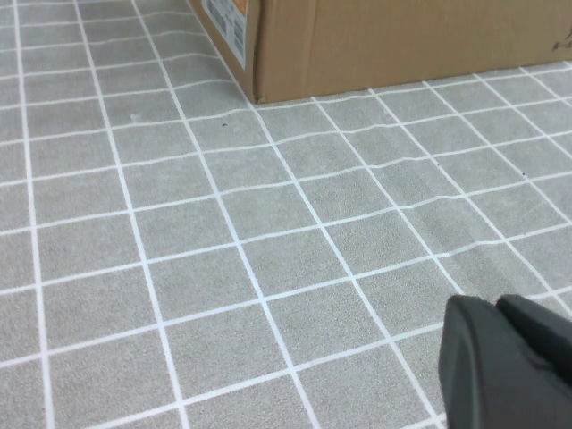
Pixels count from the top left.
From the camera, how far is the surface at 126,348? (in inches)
9.2 in.
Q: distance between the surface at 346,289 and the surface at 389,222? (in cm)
5.8 cm.
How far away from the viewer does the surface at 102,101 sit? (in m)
0.365 m.
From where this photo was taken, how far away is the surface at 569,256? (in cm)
29.9 cm.
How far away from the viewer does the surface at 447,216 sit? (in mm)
313 mm.
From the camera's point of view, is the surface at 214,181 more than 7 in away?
Yes.
